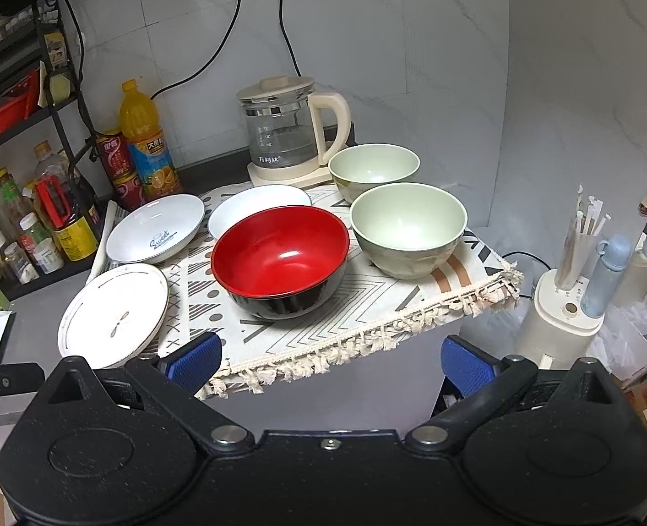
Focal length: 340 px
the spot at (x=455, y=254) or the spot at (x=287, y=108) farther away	The spot at (x=287, y=108).
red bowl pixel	(x=280, y=260)
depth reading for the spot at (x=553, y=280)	72.5cm.
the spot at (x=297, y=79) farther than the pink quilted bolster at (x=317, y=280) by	No pink quilted bolster visible.
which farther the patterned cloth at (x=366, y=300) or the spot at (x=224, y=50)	The spot at (x=224, y=50).
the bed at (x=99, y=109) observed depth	Bed not visible.
